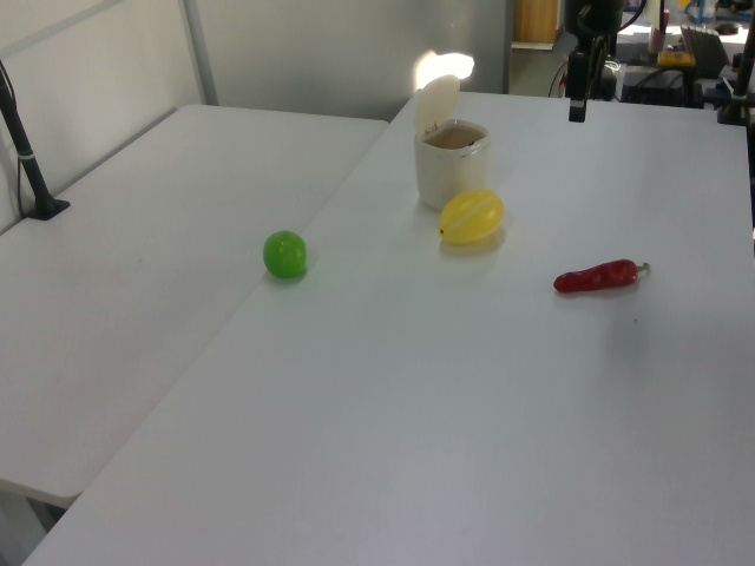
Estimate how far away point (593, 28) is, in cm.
92.8
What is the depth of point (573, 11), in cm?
92.9
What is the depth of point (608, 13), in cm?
91.6
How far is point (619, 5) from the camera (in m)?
0.917
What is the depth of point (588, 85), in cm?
96.4
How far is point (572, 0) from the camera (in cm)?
92.6
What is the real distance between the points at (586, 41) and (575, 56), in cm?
3.0
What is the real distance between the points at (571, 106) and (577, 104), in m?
0.009
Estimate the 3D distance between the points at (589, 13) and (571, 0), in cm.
3.0
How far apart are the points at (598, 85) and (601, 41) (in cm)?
8.4
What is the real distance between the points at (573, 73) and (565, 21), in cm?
7.5
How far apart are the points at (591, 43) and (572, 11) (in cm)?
4.8
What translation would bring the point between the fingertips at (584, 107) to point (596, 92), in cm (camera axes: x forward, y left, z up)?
2.4, -2.4, 2.8
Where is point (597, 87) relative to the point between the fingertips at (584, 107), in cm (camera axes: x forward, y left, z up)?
1.9, -2.4, 3.4
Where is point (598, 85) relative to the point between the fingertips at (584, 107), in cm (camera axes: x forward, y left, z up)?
1.6, -2.5, 3.7
